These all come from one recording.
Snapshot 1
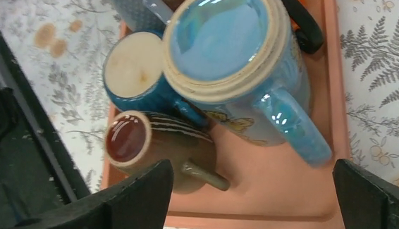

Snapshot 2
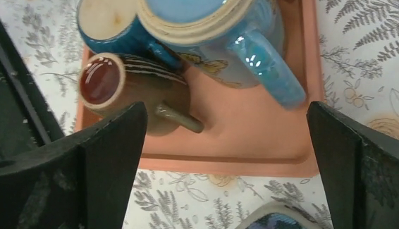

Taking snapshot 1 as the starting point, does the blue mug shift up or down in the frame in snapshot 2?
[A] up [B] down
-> [A] up
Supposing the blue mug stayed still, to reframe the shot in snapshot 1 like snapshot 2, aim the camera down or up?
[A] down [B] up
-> [A] down
